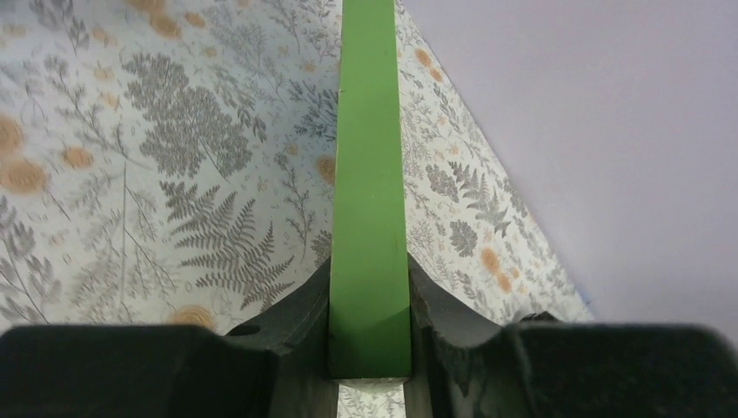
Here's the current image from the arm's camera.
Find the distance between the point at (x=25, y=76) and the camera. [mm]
318 millimeters
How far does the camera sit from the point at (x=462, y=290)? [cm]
51.9 centimeters
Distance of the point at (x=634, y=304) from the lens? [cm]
64.1 centimeters
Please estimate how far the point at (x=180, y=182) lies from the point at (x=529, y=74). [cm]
55.5 centimeters
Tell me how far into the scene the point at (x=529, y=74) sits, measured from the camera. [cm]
62.2 centimeters
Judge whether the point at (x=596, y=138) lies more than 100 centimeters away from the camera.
no
